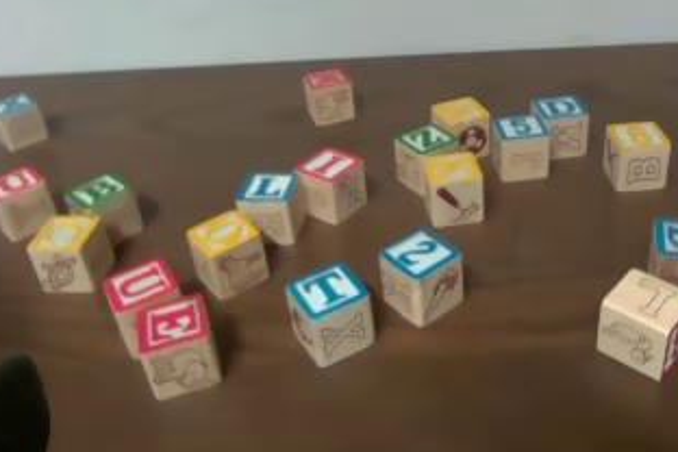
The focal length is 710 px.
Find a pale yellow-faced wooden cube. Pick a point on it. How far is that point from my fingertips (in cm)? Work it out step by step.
Where the fingertips would meet: at (393, 420), depth ≈ 9.5 cm
Pale yellow-faced wooden cube: at (70, 248), depth ≈ 36.5 cm
Forward = object depth − fingertip depth = 36.5 − 9.5 = 27.0 cm
Right of the fingertips ≈ -16.8 cm
Down from the fingertips ≈ 1.0 cm
Total distance = √(forward² + right² + down²) = √(27.0² + (-16.8)² + 1.0²) = 31.8 cm
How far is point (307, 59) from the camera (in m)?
0.631
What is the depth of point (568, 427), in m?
0.286
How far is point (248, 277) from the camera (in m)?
0.369
